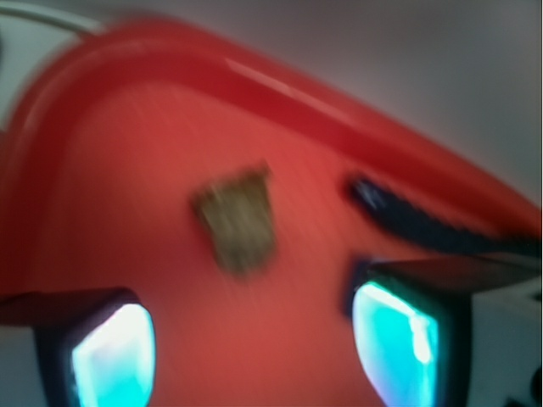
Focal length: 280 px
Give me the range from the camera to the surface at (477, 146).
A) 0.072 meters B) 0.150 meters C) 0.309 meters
B
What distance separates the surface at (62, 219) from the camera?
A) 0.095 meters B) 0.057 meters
A
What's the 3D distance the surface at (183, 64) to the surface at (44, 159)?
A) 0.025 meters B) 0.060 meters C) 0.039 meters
B
